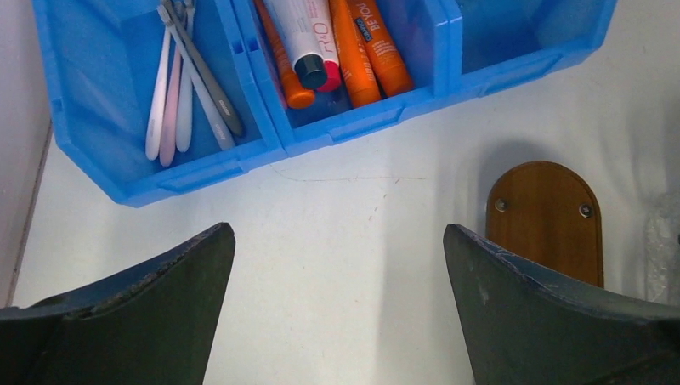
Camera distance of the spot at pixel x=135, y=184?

Roughly 0.31 m

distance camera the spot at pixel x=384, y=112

Roughly 0.33 m

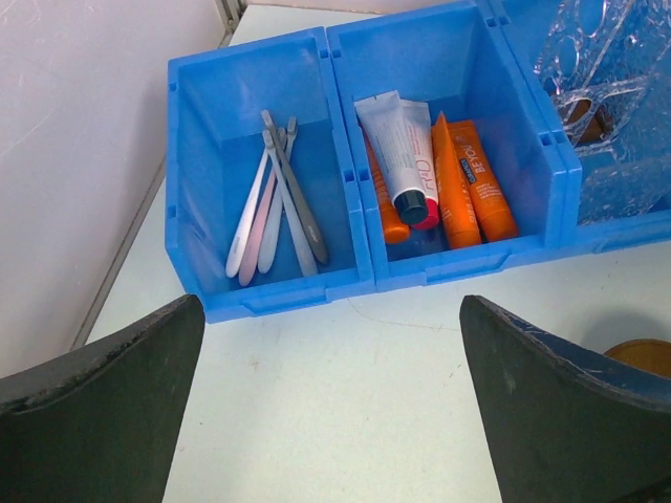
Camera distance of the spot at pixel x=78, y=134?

Roughly 0.44 m

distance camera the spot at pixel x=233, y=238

Roughly 0.46 m

